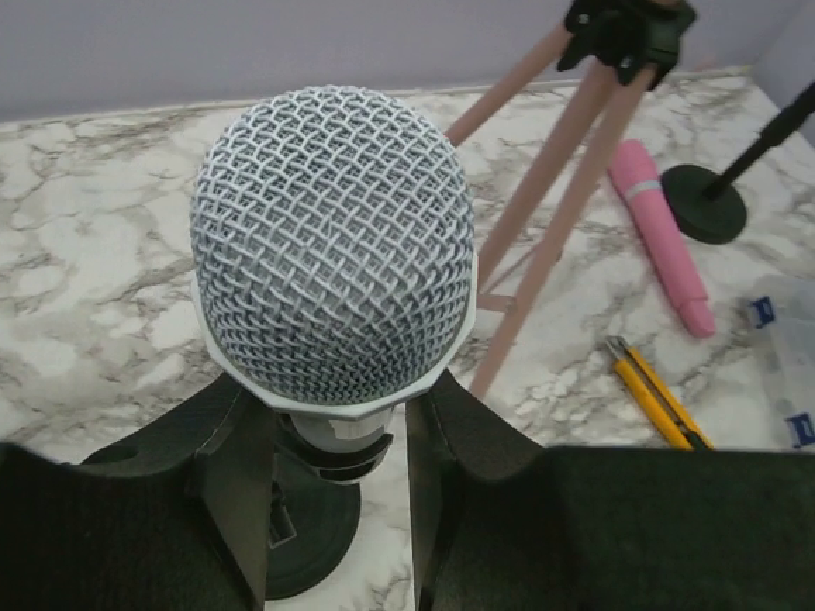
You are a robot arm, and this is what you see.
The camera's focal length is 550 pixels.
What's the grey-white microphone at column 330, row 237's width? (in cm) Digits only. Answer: 5.1
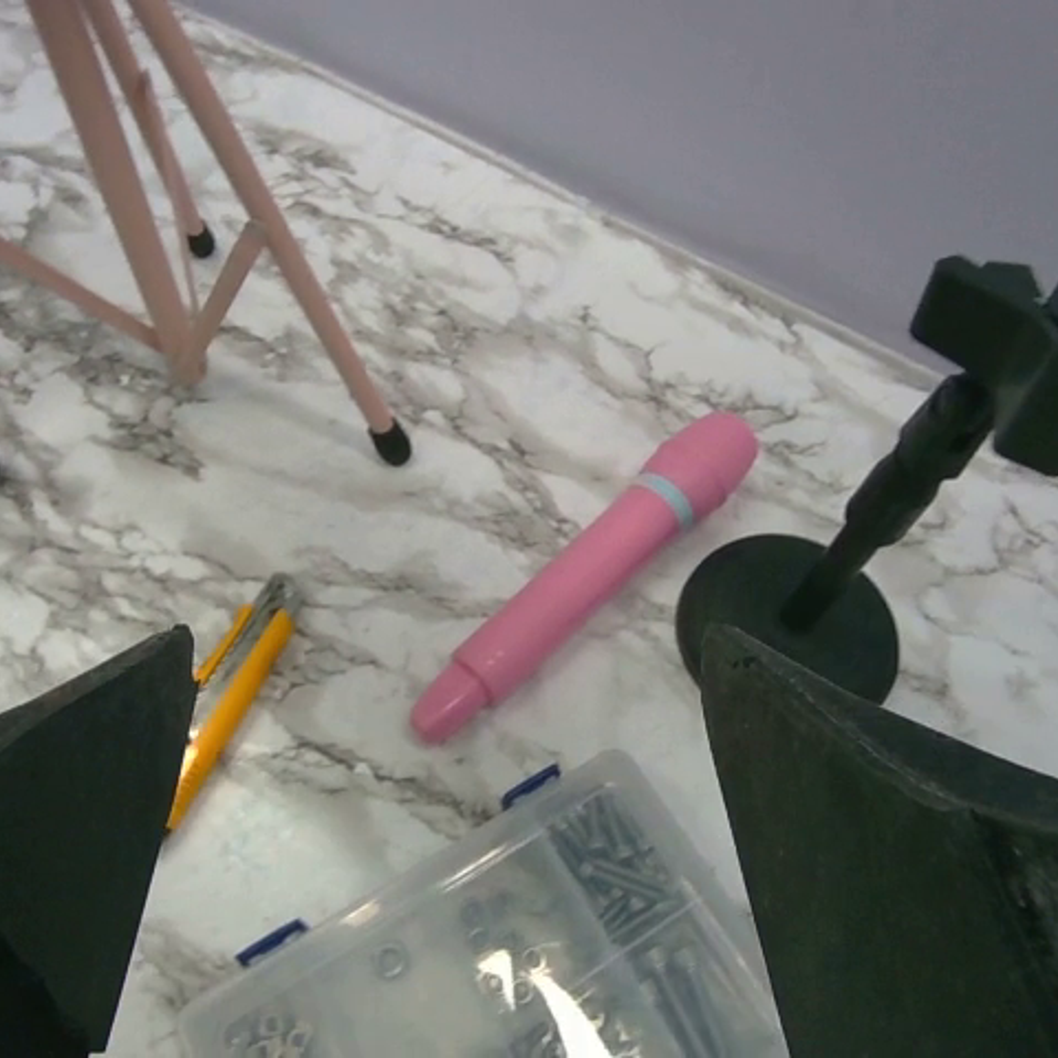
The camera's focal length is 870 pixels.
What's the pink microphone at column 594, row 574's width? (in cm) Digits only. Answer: 3.2
